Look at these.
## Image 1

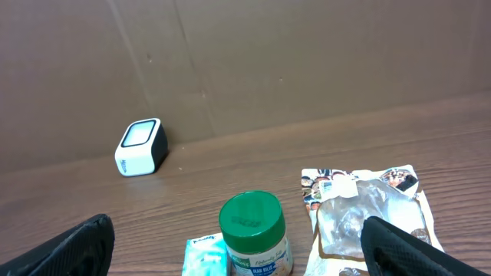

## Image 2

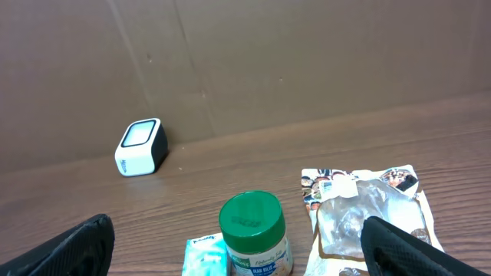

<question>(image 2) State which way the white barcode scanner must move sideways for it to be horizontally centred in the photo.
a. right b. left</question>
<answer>a</answer>
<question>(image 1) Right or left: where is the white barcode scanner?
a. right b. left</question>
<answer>b</answer>
